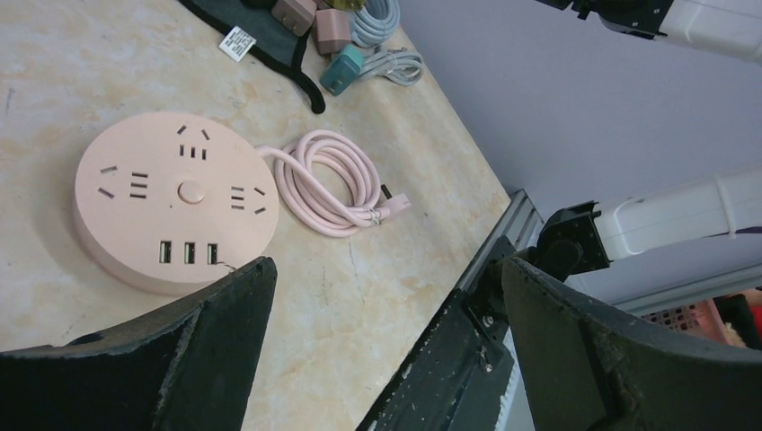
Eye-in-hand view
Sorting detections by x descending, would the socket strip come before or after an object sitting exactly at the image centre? After
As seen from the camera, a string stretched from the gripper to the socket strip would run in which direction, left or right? Left
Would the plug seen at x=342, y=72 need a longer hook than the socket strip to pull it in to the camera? Yes
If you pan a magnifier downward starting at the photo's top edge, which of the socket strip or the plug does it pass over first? The plug
